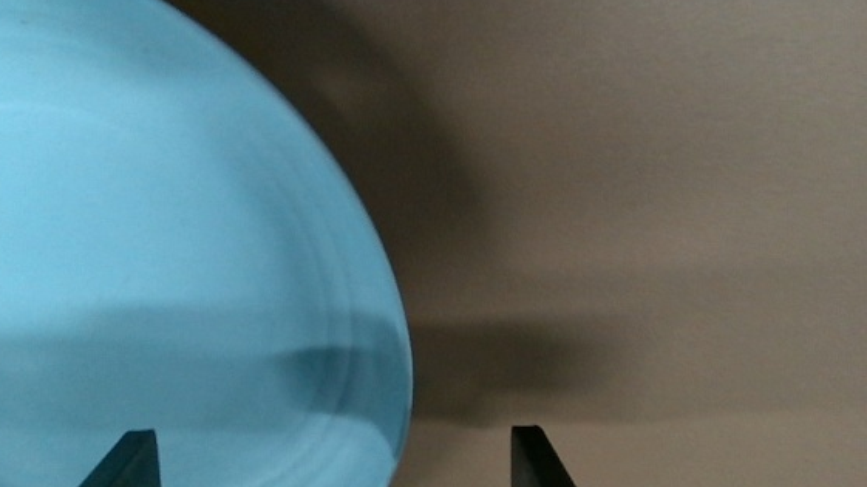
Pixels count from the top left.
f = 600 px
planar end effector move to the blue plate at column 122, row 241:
Left 0.06 meters, then up 0.05 meters.
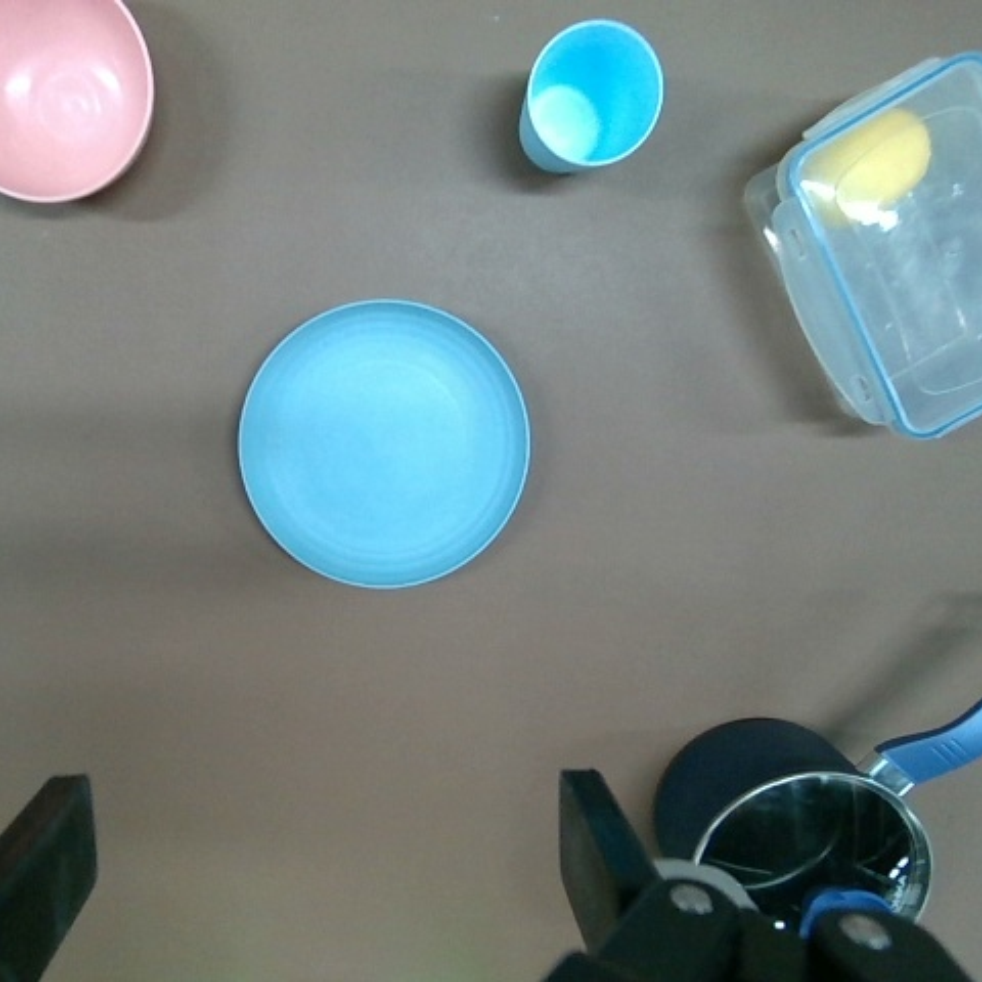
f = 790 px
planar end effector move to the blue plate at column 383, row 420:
Right 0.02 meters, then up 0.07 meters.
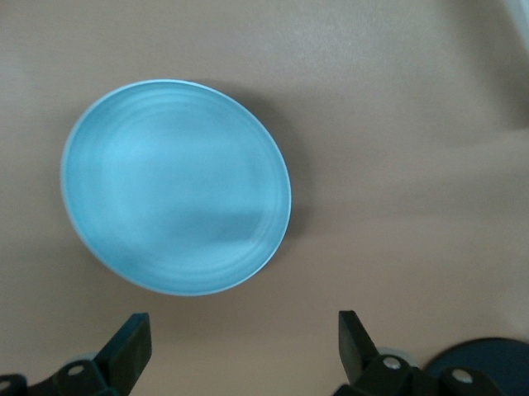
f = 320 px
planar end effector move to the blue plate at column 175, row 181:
Left 0.07 meters, then up 0.06 meters.
